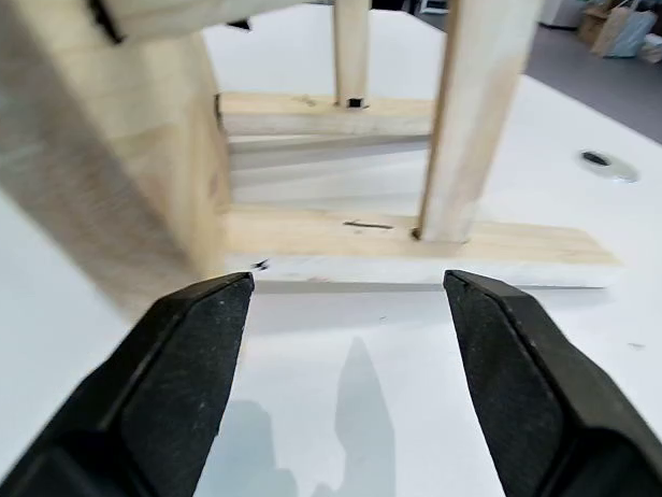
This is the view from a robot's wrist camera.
How much distance separates the camera from the surface at column 293, row 425, in millimeters? Just the number. 137
Is the surface at column 431, row 483 further away from the camera than the surface at column 465, row 296? True or false? true
So which is further, the surface at column 528, row 353 or the surface at column 273, row 471? surface at column 273, row 471
What distance is the surface at column 195, row 311 from the camera at, in millimeters? Just the number. 70
How far is it from the surface at column 293, row 425 over to the surface at column 431, row 483, in millimeters? Just the number. 59
Quick one: depth of the surface at column 460, row 278, in millimeters? Just the number. 94
dist the surface at column 528, row 353 to the surface at column 195, row 311, in millimeters? Just the number. 66
Checking: how far is the surface at column 465, row 296 from the surface at column 460, row 278, in millimeters? Just the number. 9
